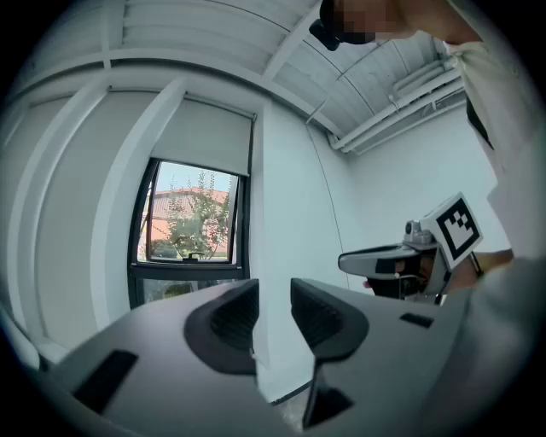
Q1. Could you estimate how far the covering seen at (206, 137) is from the camera, in millimeters?
A1. 843

Q2. Pixel (230, 277) further away than pixel (361, 112)?
A2. nope

Q3. I'm trying to tell which is farther from the camera, pixel (355, 231) or pixel (211, 208).
A3. pixel (355, 231)

Q4. In this picture, how far from the camera is pixel (283, 197), in millimeters?
A4. 836

Q5. Tell me: pixel (310, 285) or pixel (234, 216), which is nearer the camera?
A5. pixel (310, 285)

Q6. How far is it from the covering seen at (206, 137) over to pixel (361, 112), in millimeters?
A6. 1970

Q7. Distance of pixel (283, 197) relative to pixel (230, 277), in millimeters?
A7. 644

